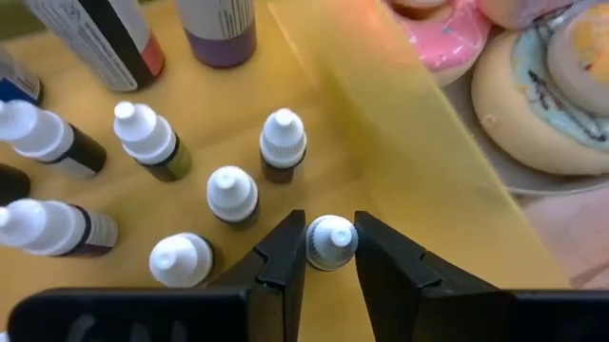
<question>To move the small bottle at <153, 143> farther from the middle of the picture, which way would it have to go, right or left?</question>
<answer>left</answer>
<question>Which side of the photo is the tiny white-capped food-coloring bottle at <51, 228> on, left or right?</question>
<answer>left</answer>
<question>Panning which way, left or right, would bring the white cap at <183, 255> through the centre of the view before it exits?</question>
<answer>left</answer>
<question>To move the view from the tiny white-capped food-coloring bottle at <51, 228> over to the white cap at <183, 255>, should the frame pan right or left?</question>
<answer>right</answer>
